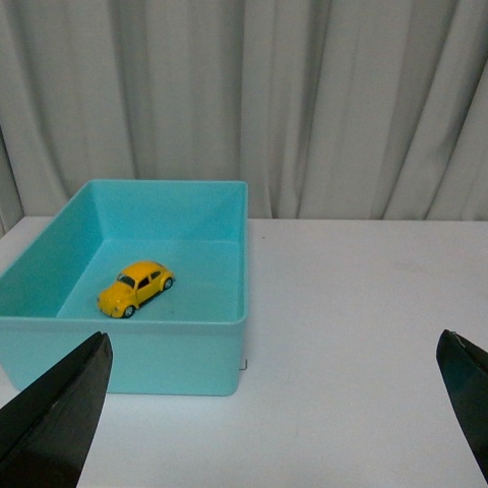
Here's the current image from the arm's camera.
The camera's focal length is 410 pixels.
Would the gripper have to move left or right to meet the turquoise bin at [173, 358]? left
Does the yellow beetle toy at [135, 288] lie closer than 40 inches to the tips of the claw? yes
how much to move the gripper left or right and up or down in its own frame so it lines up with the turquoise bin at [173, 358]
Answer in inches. 2.3 to the left, then 7.5 down
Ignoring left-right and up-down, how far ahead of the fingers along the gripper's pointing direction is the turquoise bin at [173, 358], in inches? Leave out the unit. 7.2
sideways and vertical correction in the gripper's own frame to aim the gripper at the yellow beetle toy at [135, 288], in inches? 4.7 to the left, then 8.1 down
